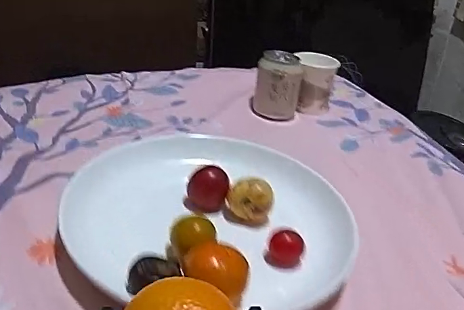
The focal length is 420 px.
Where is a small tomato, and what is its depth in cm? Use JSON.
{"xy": [286, 247], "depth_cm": 32.8}
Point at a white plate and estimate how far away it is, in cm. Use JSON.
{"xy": [112, 205], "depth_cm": 38.1}
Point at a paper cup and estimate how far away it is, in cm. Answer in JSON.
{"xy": [316, 83], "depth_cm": 57.1}
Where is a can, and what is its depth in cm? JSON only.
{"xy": [276, 86], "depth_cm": 54.9}
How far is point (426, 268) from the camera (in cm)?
34.4
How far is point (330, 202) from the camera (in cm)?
37.8
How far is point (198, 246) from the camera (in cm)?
29.4
